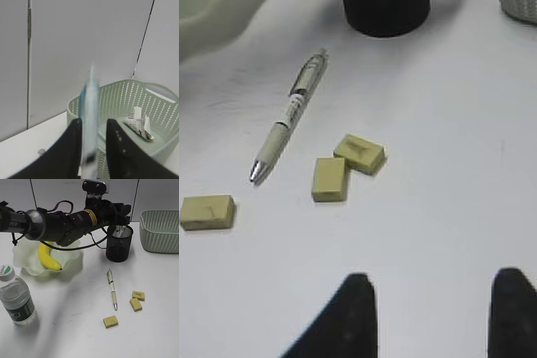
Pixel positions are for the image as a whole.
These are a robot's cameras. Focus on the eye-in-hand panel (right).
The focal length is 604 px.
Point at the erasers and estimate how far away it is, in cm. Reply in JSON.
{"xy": [330, 179], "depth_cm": 39.8}
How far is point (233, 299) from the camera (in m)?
0.36
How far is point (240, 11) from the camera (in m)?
0.54
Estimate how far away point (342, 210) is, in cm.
39.5
